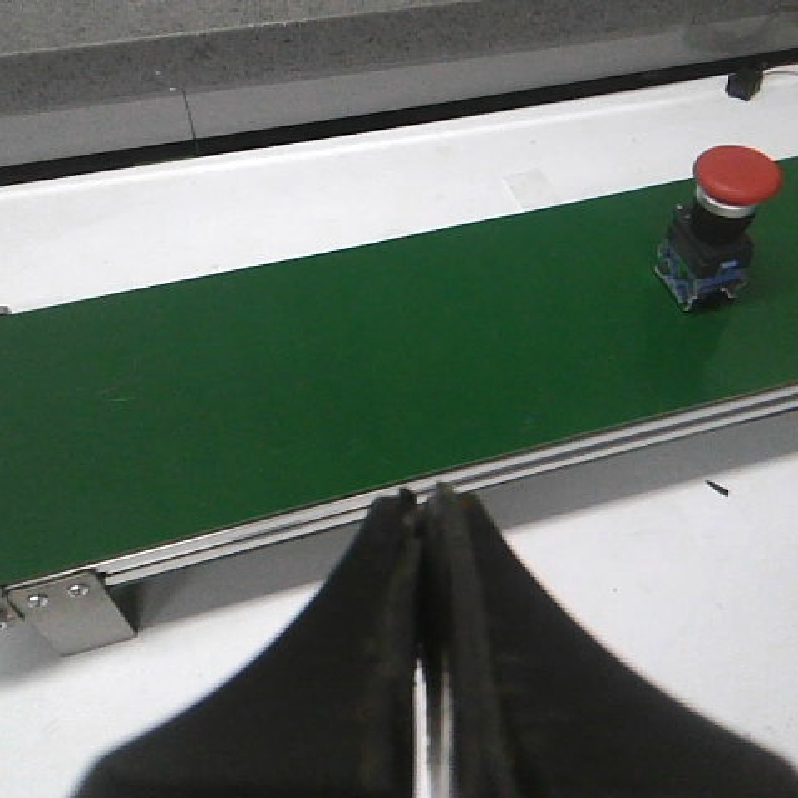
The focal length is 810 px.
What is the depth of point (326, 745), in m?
0.062
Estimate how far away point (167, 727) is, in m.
0.064
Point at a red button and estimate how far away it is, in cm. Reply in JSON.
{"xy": [733, 175], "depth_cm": 35.1}
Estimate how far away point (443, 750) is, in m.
0.093
